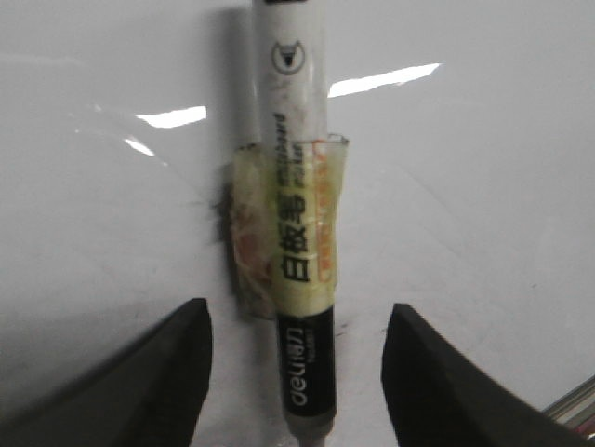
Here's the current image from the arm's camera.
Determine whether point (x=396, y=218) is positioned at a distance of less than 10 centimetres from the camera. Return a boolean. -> false
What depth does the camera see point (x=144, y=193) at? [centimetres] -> approx. 10.9 centimetres
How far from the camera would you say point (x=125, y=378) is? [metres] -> approx. 0.077 metres
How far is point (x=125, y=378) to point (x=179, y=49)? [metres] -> approx. 0.070 metres
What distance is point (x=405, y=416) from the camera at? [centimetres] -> approx. 9.8 centimetres
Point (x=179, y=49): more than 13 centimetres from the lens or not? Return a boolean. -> false
